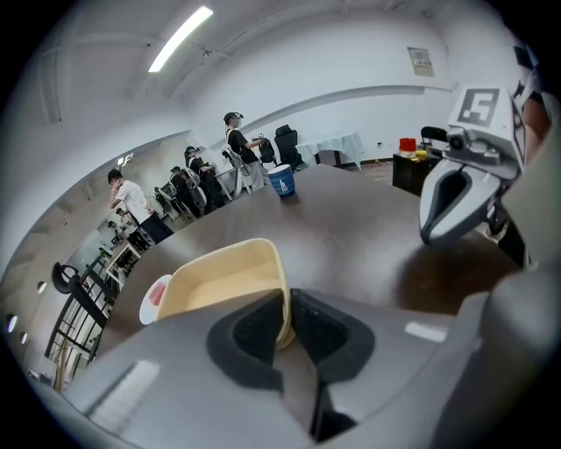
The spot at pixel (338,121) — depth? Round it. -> From the lens, the spot at pixel (338,121) is about 205cm away.
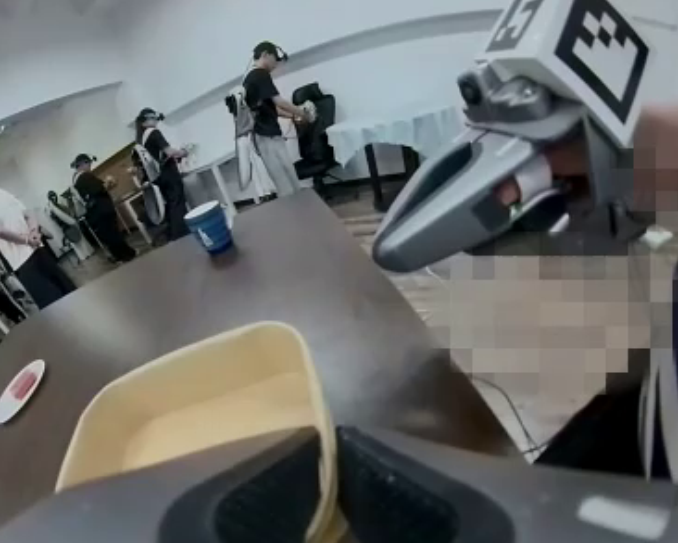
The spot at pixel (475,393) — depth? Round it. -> From the lens, the spot at pixel (475,393) is about 21cm away.
